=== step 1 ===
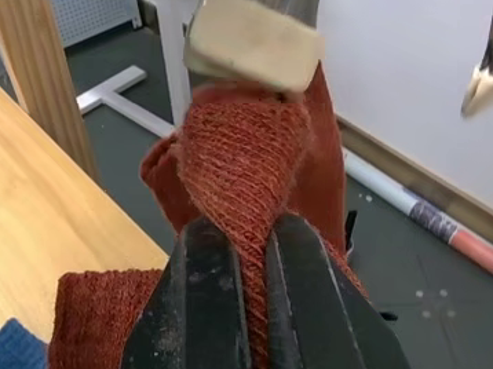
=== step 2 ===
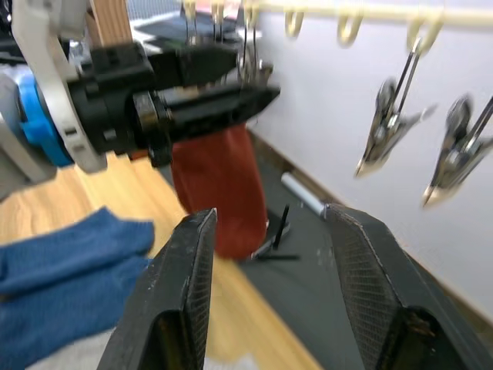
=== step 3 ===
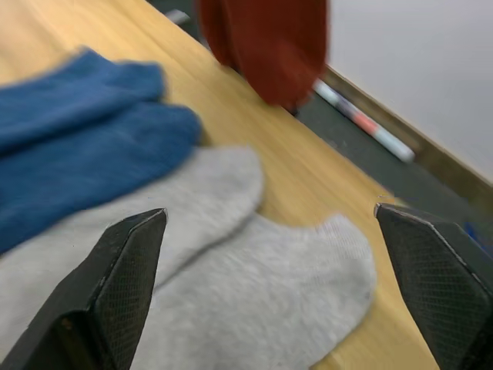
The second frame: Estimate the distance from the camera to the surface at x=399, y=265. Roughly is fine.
7 cm
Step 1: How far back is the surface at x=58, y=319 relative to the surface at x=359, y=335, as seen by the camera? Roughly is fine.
3 cm
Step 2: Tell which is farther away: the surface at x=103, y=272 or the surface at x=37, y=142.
the surface at x=103, y=272
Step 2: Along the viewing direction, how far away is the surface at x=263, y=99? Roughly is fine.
19 cm
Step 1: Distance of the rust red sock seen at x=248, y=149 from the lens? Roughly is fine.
9 cm
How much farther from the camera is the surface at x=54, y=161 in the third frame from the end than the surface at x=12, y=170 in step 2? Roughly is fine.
26 cm
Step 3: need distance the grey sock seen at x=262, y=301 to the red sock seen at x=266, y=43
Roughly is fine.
19 cm
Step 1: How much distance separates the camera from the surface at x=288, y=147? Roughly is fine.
9 cm
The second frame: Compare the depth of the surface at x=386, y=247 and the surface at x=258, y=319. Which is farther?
the surface at x=258, y=319
